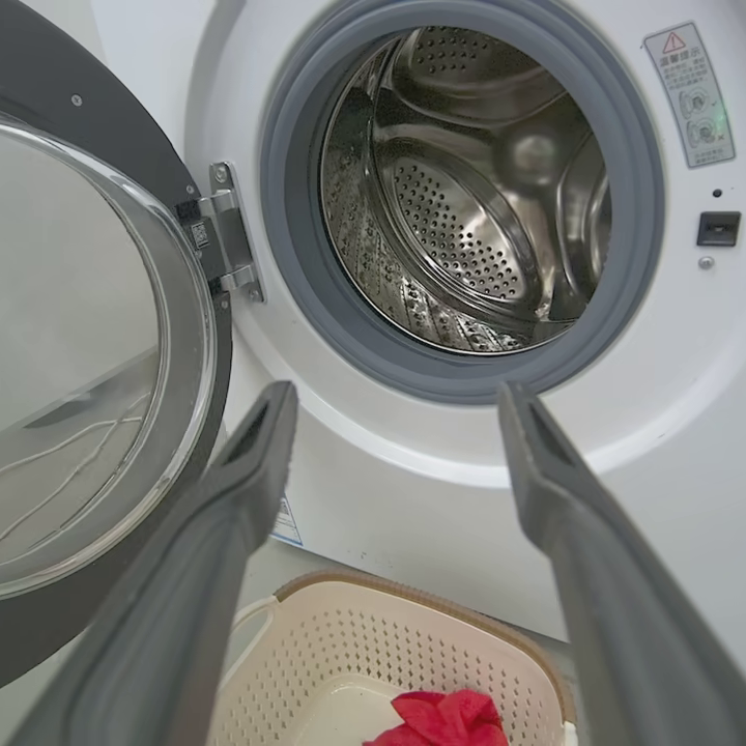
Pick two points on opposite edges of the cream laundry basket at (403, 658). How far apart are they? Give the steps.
Actual size ≈ 28.3 cm
Opposite edges: (238, 658), (546, 658)
Size in pixels = 546 − 238 = 308 px
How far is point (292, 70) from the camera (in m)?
0.41
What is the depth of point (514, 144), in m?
0.71
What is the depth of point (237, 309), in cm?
56.1
